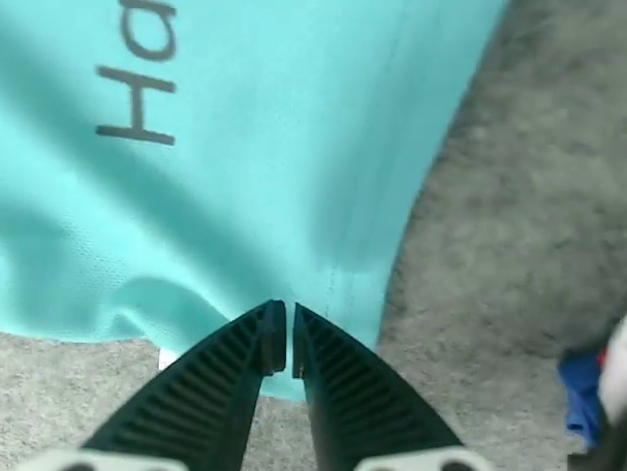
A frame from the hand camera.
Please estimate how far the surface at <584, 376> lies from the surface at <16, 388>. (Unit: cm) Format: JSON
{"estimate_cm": 22.8}

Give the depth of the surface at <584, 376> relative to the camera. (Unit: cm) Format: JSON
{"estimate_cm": 15.8}

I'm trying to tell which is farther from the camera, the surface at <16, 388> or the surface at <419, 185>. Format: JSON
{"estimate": "surface at <16, 388>"}

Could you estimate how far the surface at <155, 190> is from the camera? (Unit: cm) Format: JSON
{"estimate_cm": 13.1}

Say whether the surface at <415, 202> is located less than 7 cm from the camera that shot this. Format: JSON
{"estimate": false}

